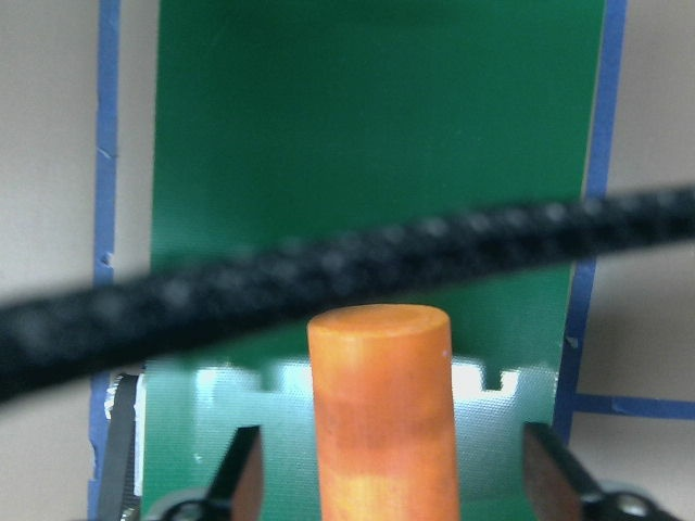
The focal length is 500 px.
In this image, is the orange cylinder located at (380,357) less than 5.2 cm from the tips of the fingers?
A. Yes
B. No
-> A
